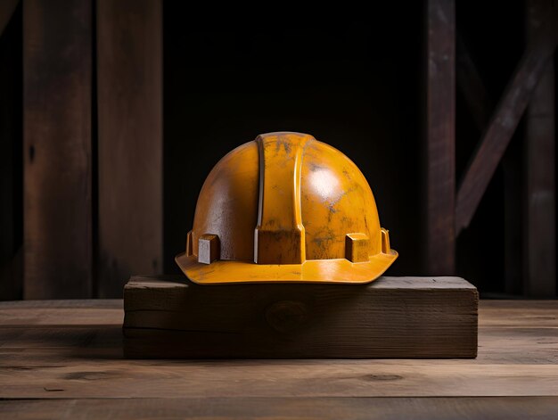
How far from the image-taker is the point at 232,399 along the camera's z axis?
6.50 ft

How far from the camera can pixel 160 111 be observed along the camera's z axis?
3.85 meters

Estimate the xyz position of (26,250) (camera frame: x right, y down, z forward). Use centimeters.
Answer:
(-134, 21, 377)

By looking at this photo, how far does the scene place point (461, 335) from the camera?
2443 millimetres

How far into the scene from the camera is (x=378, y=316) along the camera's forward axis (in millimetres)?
2422

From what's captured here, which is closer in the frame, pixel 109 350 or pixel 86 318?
pixel 109 350

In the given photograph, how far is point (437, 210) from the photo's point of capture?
382 centimetres

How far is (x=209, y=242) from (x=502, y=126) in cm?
208

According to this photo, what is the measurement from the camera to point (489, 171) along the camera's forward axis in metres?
3.88

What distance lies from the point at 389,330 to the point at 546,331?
87 cm

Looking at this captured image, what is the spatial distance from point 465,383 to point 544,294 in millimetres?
2047

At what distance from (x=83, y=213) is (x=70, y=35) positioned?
0.95 m

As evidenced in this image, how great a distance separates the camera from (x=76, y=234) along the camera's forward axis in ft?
12.4

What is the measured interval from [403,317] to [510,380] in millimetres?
406

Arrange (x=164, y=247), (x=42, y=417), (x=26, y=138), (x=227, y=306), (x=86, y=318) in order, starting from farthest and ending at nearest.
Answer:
(x=164, y=247)
(x=26, y=138)
(x=86, y=318)
(x=227, y=306)
(x=42, y=417)

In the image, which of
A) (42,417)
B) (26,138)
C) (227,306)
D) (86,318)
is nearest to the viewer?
(42,417)

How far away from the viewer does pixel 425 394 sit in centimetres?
203

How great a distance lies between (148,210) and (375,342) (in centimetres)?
181

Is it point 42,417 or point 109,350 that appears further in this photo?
point 109,350

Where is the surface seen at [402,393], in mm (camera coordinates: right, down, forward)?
(354, 526, 2035)

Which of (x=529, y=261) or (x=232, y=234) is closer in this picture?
(x=232, y=234)

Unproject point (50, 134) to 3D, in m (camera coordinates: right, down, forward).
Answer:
(-1.21, -0.40, 3.76)

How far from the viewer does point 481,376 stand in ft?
7.29
